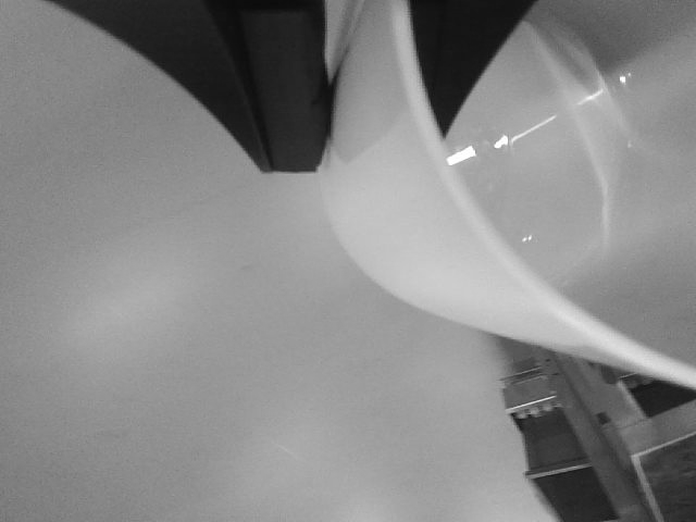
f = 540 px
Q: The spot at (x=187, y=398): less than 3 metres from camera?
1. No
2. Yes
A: 2. Yes
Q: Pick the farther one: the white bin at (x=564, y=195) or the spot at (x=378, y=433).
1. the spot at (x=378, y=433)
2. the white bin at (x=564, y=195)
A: 1. the spot at (x=378, y=433)
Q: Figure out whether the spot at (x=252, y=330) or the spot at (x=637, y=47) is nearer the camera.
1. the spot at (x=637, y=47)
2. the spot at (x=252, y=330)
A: 1. the spot at (x=637, y=47)
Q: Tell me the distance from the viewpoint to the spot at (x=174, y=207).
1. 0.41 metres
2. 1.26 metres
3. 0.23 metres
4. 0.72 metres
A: 2. 1.26 metres
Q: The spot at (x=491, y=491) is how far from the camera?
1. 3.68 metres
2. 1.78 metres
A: 2. 1.78 metres
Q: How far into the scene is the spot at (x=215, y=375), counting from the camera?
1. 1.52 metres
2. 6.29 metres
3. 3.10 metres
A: 1. 1.52 metres
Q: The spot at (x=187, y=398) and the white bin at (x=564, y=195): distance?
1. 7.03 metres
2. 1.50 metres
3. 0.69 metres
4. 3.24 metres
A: 2. 1.50 metres
